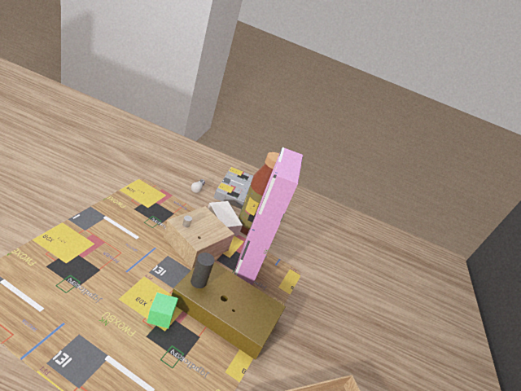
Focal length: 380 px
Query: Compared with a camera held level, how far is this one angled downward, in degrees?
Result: 35°
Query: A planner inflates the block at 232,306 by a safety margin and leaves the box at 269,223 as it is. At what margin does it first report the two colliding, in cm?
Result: 0.7cm
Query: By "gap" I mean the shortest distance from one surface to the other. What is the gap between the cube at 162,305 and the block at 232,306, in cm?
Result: 0.7cm
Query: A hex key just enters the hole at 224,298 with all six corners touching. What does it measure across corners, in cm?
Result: 1.0cm
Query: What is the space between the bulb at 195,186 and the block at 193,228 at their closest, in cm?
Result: 7.5cm
